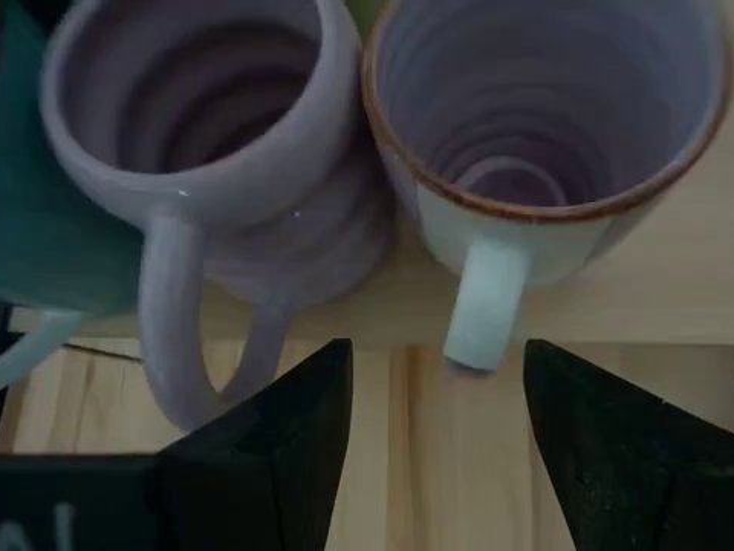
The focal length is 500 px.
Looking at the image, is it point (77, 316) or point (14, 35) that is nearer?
point (14, 35)

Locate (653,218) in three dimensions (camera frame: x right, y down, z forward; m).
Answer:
(0.120, -0.024, 0.198)

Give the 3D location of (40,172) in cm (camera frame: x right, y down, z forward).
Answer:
(-8.8, -2.8, 14.0)

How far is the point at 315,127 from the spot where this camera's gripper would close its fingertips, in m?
0.061

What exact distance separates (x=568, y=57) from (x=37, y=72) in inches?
5.74

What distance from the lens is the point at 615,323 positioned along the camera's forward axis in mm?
189

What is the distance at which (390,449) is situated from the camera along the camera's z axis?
1.076ft

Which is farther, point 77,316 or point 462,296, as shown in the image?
point 77,316

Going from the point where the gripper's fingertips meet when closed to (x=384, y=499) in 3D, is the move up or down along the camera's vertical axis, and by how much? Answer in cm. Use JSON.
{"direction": "down", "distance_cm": 12.6}

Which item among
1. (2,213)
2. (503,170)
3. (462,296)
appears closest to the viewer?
(462,296)

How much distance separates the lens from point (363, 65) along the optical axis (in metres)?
0.117

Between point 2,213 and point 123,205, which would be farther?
point 2,213

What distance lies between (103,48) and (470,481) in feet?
0.970

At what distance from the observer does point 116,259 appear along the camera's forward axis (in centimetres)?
18.5

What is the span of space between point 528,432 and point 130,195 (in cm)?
28.3

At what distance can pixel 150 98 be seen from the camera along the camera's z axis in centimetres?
15.0

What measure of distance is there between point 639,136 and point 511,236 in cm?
6.5

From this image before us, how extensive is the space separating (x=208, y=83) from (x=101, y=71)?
3.1cm

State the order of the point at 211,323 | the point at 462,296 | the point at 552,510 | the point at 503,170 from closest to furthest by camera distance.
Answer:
the point at 462,296
the point at 503,170
the point at 211,323
the point at 552,510

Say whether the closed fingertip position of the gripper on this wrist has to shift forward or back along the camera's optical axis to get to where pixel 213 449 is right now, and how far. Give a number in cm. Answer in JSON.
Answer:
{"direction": "back", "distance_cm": 4.6}

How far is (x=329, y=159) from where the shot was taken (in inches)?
4.72

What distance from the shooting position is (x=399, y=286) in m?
0.207

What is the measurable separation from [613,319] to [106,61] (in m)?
0.190

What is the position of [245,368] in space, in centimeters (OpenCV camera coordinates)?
(-4.3, 3.3, 17.9)

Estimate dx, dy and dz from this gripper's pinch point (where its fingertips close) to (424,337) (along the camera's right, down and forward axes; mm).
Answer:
(5, 5, 91)

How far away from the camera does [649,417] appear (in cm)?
6.7

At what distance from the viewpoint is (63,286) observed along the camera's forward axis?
0.582 feet
